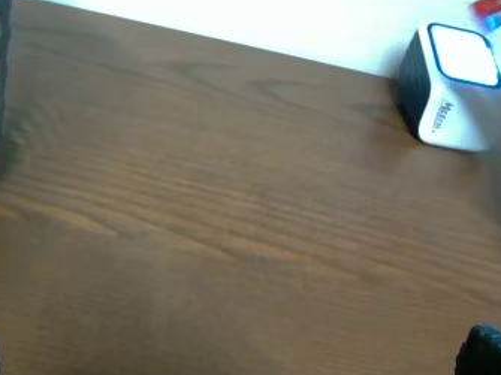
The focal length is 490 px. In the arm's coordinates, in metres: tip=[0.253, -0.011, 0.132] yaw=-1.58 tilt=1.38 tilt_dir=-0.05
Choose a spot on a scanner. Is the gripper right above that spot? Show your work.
Scanner: pixel (449, 96)
Going straight down, the gripper lands: below the picture
Offset right in the picture ≈ 0.232 m
Offset up in the picture ≈ 0.353 m
Picture right, in the arm's axes = (cos(yaw), sin(yaw)) = (cos(-1.58), sin(-1.58)) = (-0.009, -1.000)
Picture up, in the arm's axes = (-sin(yaw), cos(yaw)) = (1.000, -0.009)
Move = offset right * picture right + offset up * picture up = 0.232 * (-0.009, -1.000) + 0.353 * (1.000, -0.009) = (0.351, -0.235) m
Target = tip + move = (0.253, -0.011) + (0.351, -0.235) = (0.604, -0.246) m
Length of the move = sqrt(0.351^2 + (-0.235)^2) = 0.422 m
Lined up (within 0.02 m)? 0.422 >= 0.02, so no
